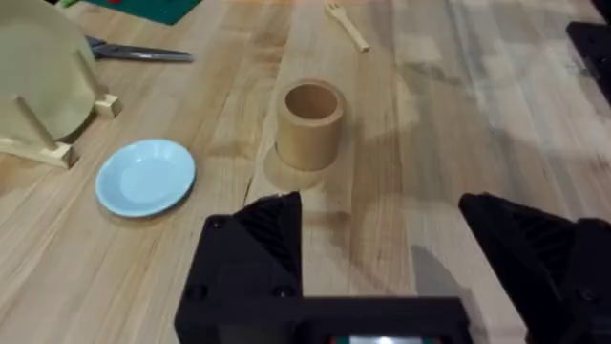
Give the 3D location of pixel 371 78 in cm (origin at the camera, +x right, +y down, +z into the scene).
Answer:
(8.0, -11.1, 40.0)

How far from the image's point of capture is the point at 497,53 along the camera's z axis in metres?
0.444

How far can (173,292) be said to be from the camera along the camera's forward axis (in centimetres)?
24.3

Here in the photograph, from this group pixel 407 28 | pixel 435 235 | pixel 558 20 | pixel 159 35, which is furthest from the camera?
pixel 558 20

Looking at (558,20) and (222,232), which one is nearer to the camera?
(222,232)

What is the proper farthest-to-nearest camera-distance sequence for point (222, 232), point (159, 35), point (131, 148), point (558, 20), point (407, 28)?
point (558, 20), point (407, 28), point (159, 35), point (131, 148), point (222, 232)

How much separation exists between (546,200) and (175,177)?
32.7 cm

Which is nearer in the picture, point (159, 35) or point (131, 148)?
point (131, 148)

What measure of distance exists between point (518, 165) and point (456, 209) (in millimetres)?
91

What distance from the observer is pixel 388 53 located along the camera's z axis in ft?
1.419

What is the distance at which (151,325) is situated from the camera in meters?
0.230

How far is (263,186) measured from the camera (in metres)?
0.302

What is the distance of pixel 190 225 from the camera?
276 millimetres

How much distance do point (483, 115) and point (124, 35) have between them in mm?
428

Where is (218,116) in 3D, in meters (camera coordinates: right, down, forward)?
(-0.086, -0.060, 0.351)

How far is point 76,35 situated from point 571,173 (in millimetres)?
467

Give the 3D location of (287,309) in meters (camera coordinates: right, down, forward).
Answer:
(-0.004, 0.037, 0.096)

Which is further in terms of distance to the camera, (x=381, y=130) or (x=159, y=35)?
(x=159, y=35)

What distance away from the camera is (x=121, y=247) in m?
0.262

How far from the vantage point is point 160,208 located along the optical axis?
0.271m

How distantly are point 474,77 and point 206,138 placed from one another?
1.032 feet

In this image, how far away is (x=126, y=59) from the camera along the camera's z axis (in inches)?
15.69

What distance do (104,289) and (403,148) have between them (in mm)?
276
